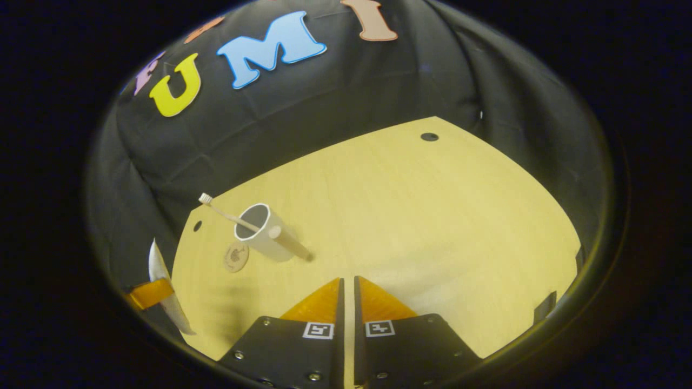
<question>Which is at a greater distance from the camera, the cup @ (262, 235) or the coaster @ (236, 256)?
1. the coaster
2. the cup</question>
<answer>1.</answer>
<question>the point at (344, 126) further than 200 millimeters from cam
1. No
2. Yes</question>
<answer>2.</answer>
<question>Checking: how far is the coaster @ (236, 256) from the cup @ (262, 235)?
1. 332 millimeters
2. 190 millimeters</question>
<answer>2.</answer>
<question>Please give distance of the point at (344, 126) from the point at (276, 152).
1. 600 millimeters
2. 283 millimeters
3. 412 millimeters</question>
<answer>2.</answer>
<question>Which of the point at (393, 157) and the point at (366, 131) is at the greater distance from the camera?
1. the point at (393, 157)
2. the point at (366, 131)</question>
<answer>2.</answer>
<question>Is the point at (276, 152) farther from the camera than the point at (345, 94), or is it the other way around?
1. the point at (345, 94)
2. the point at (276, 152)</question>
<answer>2.</answer>
